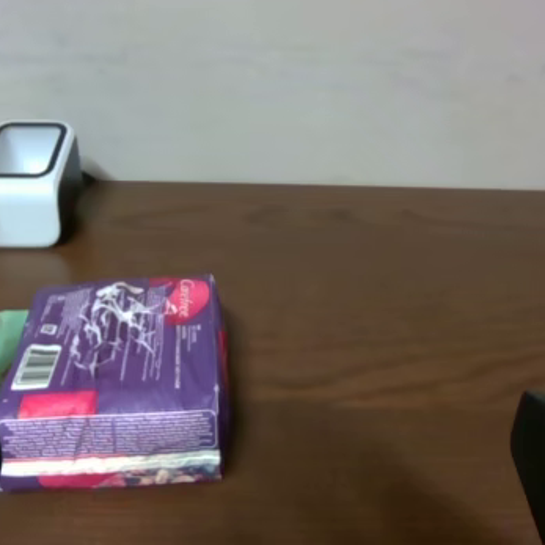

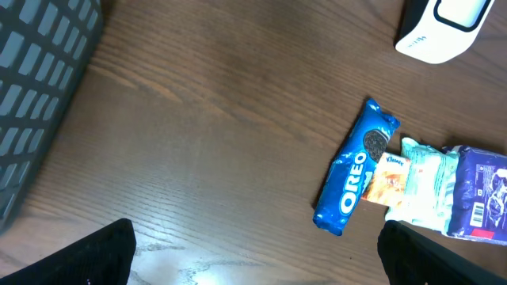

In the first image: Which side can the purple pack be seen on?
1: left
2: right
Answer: 1: left
